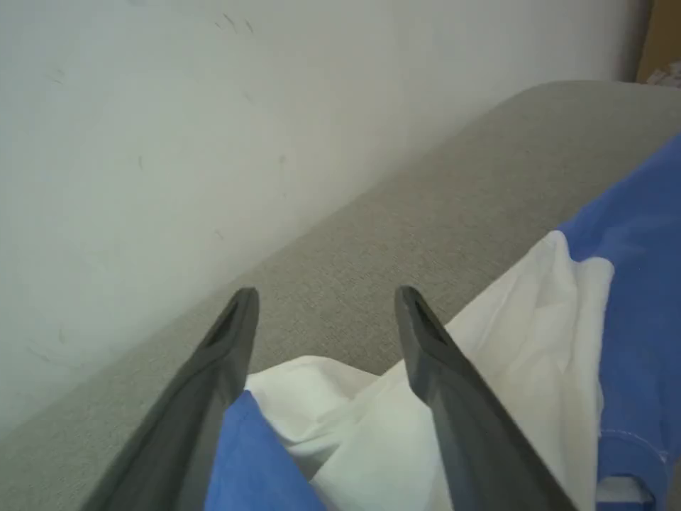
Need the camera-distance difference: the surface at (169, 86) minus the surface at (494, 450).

About 0.301 m

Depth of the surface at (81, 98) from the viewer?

About 0.315 m

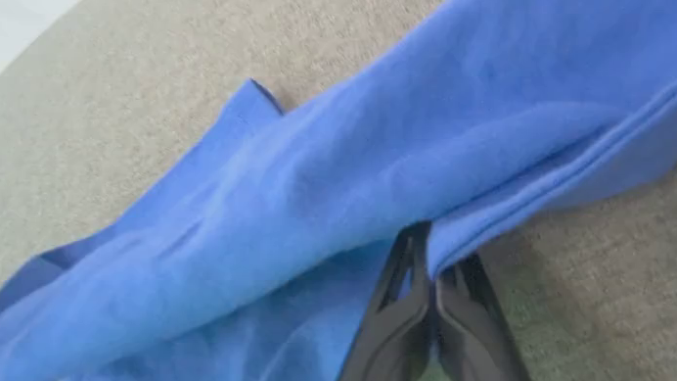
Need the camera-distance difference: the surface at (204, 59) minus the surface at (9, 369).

About 0.090 m

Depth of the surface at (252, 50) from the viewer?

About 0.209 m

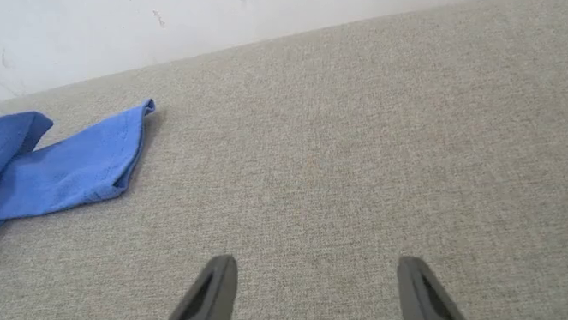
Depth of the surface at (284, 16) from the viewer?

About 0.521 m

